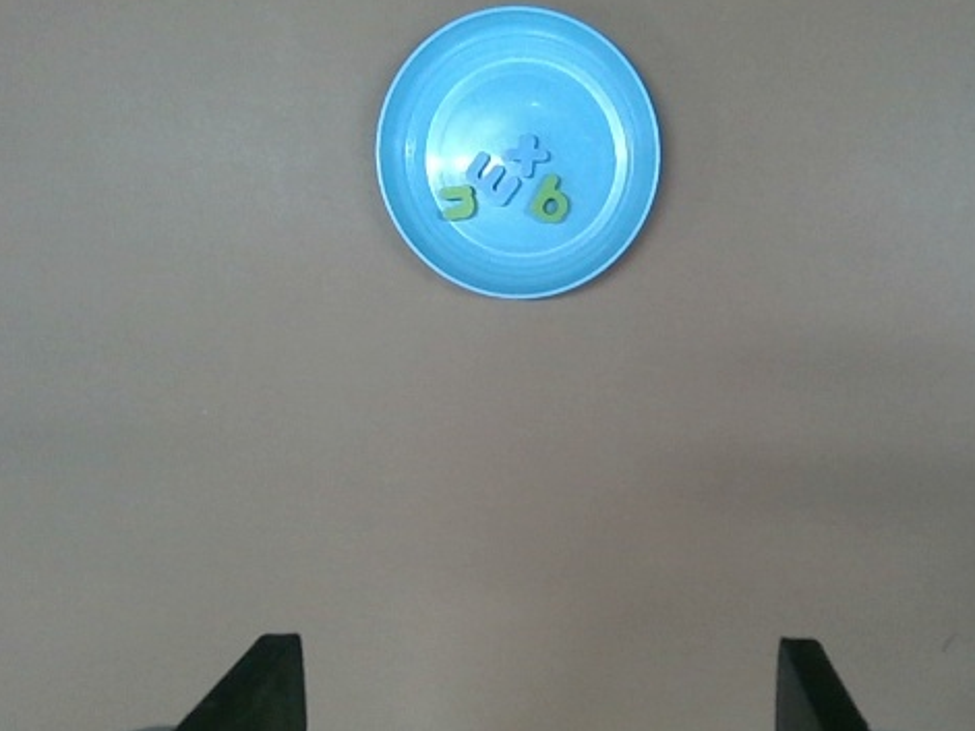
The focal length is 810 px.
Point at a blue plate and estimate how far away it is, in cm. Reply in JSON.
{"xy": [516, 131], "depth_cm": 57.6}
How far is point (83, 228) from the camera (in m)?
0.59
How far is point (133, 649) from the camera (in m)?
0.65
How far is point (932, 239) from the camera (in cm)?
59.5
